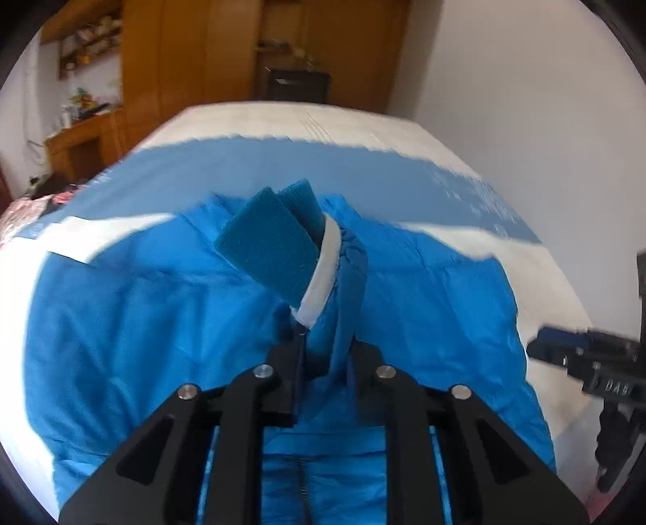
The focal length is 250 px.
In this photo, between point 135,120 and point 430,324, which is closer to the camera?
point 430,324

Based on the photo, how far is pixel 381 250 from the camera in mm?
256

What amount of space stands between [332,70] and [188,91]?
1.329 m

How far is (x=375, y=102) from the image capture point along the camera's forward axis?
6.912 ft

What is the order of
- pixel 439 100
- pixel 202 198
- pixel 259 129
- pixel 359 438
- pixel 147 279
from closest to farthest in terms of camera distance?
pixel 359 438 → pixel 147 279 → pixel 202 198 → pixel 259 129 → pixel 439 100

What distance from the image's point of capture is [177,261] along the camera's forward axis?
20.0 centimetres

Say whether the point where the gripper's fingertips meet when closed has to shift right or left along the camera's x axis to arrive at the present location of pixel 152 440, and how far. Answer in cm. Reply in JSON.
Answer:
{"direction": "left", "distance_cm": 4.7}

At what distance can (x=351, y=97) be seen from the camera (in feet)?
6.722

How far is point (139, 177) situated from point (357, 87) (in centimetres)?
238.6

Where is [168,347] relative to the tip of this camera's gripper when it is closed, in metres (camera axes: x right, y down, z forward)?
(-0.107, 0.021, 0.010)

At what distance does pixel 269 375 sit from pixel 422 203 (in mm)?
381

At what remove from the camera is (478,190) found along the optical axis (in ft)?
1.651

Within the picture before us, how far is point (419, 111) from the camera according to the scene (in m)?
1.658

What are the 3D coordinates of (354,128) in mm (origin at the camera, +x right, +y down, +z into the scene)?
(88, -401, 644)

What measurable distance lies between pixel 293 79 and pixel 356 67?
0.999 meters

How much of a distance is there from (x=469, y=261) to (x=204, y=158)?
1.461ft

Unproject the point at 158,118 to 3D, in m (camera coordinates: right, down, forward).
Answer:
(-1.261, -1.123, 1.325)

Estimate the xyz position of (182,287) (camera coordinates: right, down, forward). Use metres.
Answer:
(-0.113, 0.017, 0.176)

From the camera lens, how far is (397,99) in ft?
6.412

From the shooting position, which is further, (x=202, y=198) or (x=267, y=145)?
(x=267, y=145)

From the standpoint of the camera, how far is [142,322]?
141 mm

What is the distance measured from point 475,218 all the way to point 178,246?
0.460m

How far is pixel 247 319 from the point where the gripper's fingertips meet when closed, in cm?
5.7

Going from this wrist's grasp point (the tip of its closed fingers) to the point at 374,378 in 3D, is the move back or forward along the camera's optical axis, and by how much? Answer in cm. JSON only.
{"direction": "back", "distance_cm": 5.9}

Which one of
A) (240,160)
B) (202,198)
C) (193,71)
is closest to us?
(202,198)

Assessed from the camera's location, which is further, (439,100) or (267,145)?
(439,100)

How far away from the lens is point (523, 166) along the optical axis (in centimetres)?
84.4
